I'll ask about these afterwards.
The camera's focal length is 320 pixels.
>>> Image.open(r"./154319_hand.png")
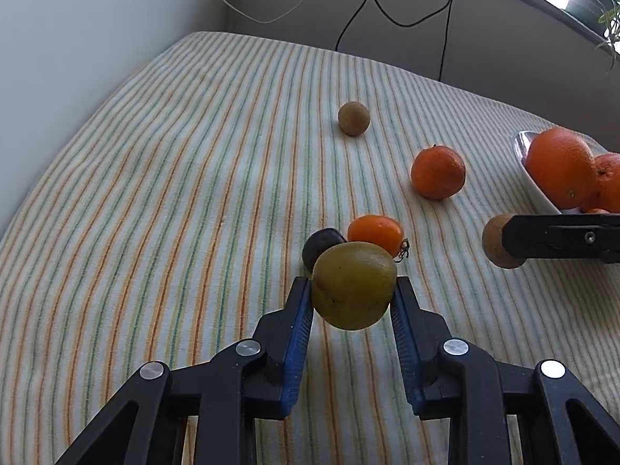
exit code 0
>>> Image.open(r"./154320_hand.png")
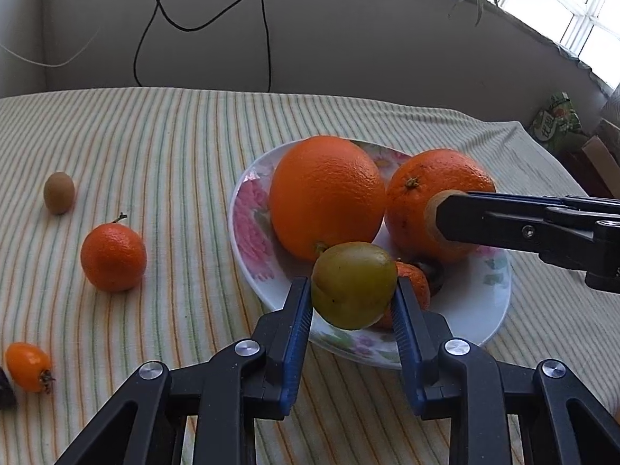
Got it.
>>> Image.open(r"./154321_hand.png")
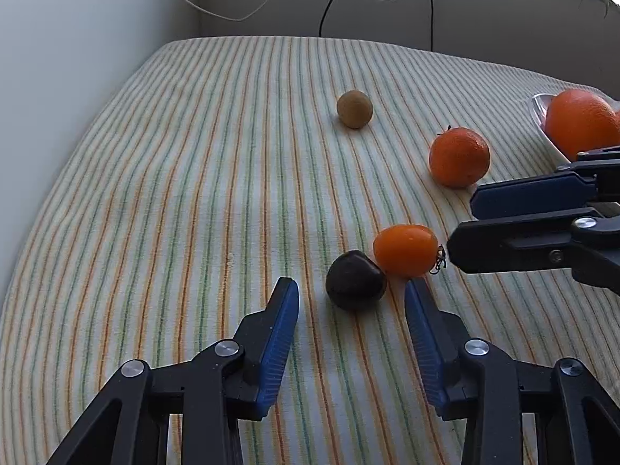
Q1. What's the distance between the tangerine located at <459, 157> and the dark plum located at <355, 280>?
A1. 9.7 cm

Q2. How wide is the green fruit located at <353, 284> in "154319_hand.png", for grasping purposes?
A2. 2.8 cm

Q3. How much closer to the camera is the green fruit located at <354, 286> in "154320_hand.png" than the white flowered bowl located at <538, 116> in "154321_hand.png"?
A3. 11.4 cm

